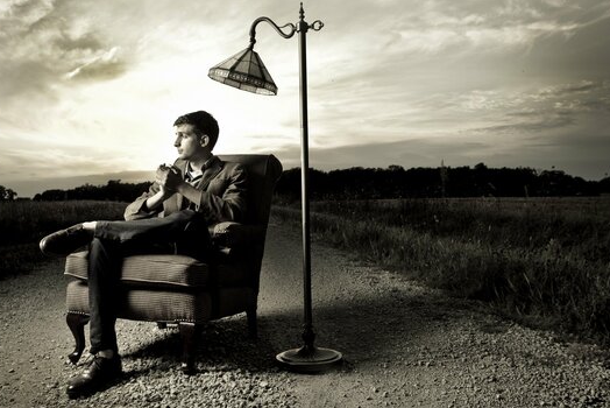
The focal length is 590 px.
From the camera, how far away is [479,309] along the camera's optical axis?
4944 mm

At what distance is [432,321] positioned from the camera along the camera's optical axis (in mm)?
4661

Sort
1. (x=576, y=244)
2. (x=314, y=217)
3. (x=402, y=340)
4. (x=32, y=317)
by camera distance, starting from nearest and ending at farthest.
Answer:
(x=402, y=340) < (x=32, y=317) < (x=576, y=244) < (x=314, y=217)

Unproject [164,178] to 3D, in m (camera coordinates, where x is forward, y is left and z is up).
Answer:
(3.98, 0.95, 0.17)

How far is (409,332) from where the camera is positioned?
14.4ft

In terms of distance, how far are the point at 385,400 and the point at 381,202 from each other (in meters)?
8.88

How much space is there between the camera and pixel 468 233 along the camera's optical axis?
8462mm

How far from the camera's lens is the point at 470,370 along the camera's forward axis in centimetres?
357

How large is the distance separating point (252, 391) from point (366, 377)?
0.70 metres

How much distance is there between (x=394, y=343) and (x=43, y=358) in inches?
97.2

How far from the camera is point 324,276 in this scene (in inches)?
258

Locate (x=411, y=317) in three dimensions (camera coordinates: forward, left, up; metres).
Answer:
(4.80, -0.88, -0.93)

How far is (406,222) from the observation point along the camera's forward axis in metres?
10.3

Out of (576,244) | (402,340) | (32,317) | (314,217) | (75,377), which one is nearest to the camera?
(75,377)

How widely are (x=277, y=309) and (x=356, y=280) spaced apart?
131cm

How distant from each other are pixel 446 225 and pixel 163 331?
595 cm

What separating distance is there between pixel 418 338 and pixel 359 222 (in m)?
5.62

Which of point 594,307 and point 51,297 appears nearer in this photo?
point 594,307

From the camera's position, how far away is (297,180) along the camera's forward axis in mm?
20003

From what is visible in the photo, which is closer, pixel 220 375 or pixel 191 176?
pixel 220 375

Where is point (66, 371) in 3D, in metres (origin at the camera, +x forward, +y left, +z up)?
(3.87, 1.57, -1.10)

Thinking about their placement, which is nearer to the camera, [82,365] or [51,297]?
[82,365]

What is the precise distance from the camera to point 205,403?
10.4 feet
